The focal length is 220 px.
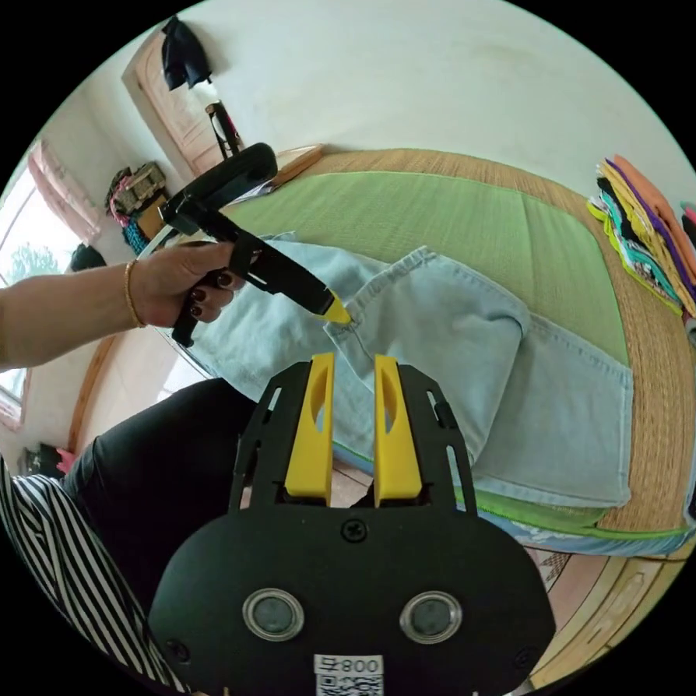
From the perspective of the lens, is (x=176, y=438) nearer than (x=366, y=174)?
Yes

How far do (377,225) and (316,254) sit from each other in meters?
0.197

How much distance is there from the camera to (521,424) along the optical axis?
0.212m

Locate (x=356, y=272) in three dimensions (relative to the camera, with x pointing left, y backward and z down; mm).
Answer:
(-14, -350, -125)

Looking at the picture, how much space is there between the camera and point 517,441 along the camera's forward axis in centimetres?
20.4

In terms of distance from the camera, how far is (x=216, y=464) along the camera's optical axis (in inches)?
9.18

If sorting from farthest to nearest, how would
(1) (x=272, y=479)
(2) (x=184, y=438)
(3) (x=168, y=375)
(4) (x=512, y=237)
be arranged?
(3) (x=168, y=375), (4) (x=512, y=237), (2) (x=184, y=438), (1) (x=272, y=479)

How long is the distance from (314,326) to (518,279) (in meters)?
0.376

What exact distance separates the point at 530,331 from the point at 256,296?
49.3 centimetres

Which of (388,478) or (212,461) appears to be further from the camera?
(212,461)

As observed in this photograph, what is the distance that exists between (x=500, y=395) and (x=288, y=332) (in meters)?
0.305

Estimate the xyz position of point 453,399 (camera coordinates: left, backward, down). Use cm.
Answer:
(-12.1, -22.8, 5.8)

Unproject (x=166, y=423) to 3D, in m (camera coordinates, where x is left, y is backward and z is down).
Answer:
(0.251, -0.229, 0.098)

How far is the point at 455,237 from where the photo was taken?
0.408 m

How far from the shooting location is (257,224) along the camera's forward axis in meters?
0.657

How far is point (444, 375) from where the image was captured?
247 millimetres

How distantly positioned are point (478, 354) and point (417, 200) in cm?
49.0

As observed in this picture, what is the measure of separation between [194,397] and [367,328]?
0.275m

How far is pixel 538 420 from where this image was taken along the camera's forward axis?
20.7 cm

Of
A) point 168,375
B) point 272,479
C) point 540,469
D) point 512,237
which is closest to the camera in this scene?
point 272,479

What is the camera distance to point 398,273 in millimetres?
319

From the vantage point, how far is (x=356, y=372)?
0.272 metres
